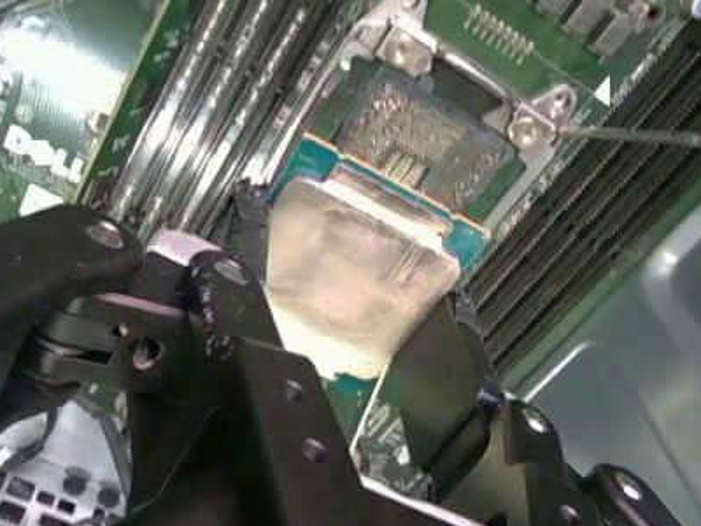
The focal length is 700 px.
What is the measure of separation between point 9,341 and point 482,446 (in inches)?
3.01

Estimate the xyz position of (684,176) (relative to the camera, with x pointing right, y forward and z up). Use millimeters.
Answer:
(106, 232, 27)

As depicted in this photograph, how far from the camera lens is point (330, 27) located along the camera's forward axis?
203 mm

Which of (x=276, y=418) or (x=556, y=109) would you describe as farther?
(x=556, y=109)

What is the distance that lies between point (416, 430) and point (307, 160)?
57 mm

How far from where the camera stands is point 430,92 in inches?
8.36

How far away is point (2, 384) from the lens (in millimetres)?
88

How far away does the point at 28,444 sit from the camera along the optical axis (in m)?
0.287

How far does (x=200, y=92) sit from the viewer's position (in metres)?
0.208

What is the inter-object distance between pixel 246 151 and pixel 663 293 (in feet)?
0.474

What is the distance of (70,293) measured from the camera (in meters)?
0.090

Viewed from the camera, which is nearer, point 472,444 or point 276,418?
point 276,418

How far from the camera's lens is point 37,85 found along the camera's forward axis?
0.677 feet

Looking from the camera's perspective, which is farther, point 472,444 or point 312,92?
point 312,92

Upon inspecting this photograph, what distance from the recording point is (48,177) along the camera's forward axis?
0.221 meters

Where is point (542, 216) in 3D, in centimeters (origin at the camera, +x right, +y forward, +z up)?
(6.2, 23.5, 1.5)

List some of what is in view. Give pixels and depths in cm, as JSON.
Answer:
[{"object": "chip", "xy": [354, 270], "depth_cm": 14.7}, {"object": "thin lever rod", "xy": [670, 135], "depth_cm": 22.5}]

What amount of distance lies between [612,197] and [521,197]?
0.030 m
